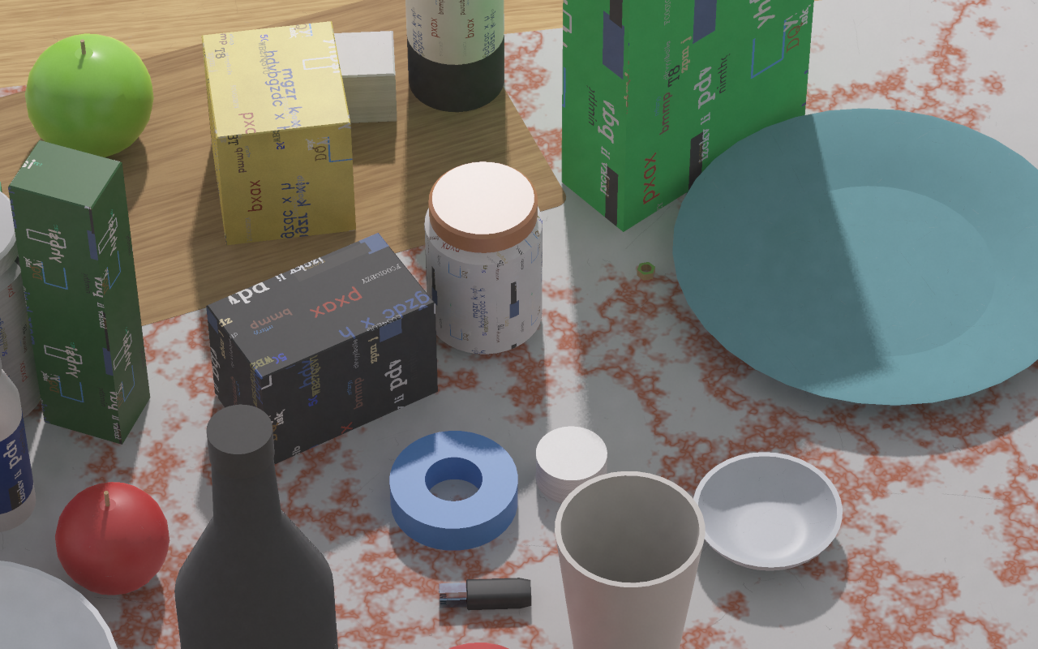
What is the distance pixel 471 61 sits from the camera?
2.13 meters

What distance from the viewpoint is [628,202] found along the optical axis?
207.2 cm

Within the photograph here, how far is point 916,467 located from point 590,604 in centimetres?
26.2

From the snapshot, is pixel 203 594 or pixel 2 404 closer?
pixel 203 594

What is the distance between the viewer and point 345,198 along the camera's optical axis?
2.07 metres

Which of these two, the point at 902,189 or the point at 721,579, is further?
the point at 902,189

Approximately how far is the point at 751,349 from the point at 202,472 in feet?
1.05

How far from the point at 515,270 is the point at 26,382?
0.927 ft

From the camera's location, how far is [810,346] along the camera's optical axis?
6.613 feet

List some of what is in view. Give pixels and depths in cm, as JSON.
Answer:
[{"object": "cylinder", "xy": [568, 461], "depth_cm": 193.8}, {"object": "bowl", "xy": [768, 510], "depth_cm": 193.5}]

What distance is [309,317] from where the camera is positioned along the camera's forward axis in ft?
6.36

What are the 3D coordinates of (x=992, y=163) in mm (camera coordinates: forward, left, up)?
(2104, -286, 97)

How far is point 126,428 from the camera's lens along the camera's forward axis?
1974 mm

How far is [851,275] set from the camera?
2.06m

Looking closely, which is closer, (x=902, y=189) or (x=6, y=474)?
(x=6, y=474)

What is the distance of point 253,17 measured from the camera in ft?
11.04

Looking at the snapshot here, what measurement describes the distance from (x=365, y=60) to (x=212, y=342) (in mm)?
253

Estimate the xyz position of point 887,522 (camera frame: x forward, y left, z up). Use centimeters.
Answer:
(193.4, -20.4, -11.0)
